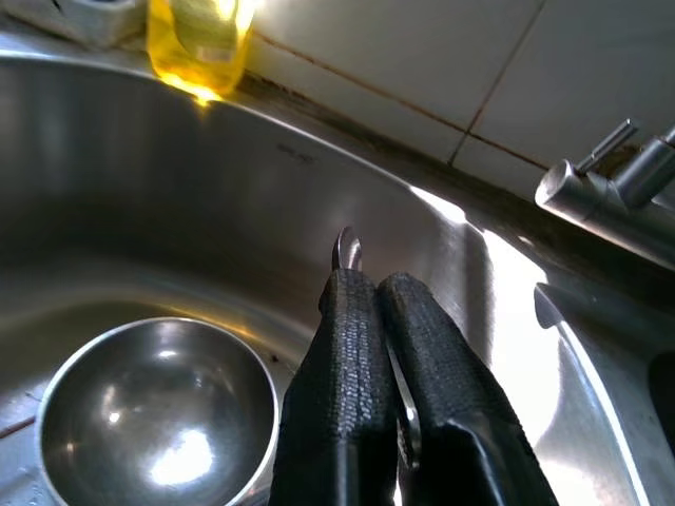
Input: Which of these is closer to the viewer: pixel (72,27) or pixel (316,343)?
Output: pixel (316,343)
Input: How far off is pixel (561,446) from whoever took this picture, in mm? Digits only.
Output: 234
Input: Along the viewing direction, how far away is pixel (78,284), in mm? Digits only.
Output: 366
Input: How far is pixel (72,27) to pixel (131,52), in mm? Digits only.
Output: 40
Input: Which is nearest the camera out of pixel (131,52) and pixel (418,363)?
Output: pixel (418,363)
